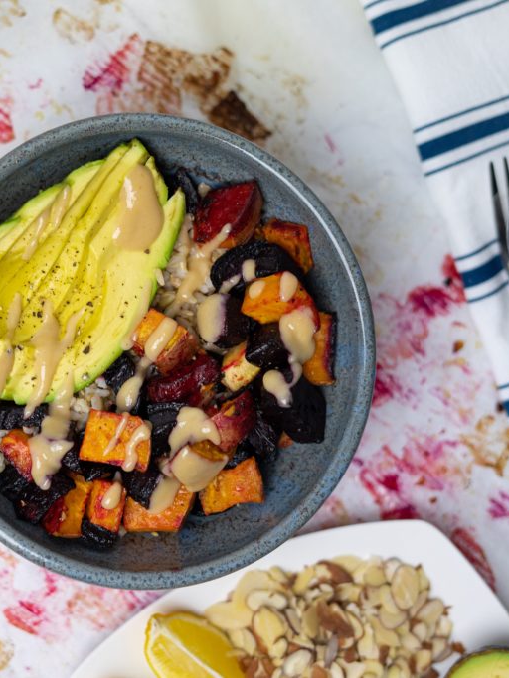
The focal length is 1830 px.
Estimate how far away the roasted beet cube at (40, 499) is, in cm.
69.4
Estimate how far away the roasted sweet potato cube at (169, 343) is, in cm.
68.8
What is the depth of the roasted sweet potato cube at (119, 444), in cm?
68.7
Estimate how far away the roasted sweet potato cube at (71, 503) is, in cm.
69.9
